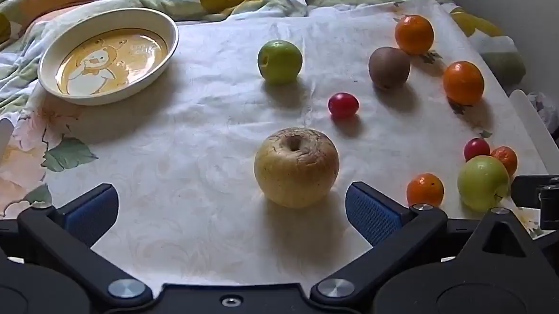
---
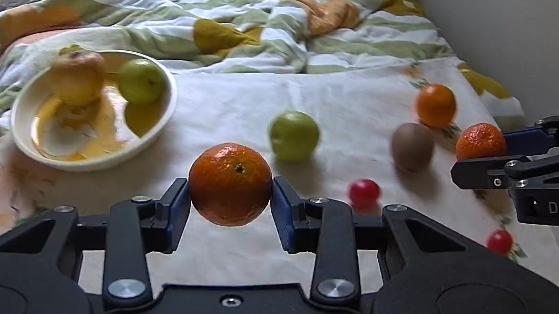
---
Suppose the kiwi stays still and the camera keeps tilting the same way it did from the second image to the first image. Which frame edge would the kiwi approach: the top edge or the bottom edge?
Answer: The top edge
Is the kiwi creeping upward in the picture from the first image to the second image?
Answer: No
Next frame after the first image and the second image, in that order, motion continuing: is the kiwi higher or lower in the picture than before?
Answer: Lower
